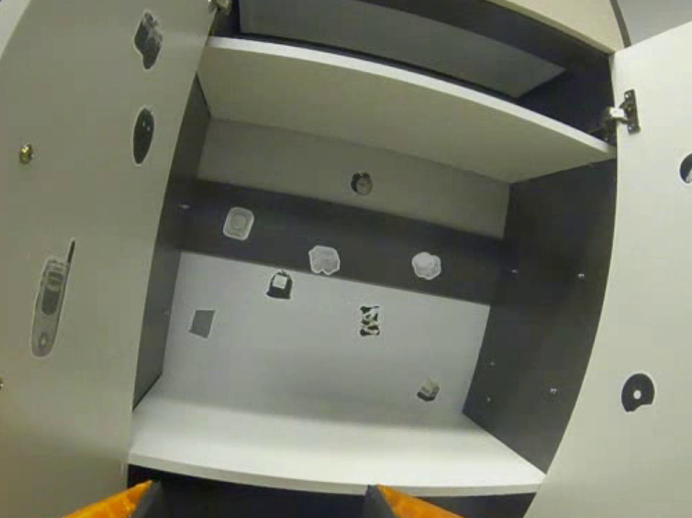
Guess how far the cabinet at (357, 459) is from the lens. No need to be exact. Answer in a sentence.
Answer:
From where the picture was taken, the cabinet at (357, 459) is about 41 centimeters away.
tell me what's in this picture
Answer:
a white and dark grey cabinet stands open with small cutout-like pictures scattered over its doors and back, and two orange gripper tips show at the bottom.
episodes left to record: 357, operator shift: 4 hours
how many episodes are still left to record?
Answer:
357 episodes
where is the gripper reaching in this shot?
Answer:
an open, mostly empty cabinet
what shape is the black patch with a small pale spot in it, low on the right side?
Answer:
it's roughly round with a piece missing at the lower right.
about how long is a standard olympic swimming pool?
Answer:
50 meters
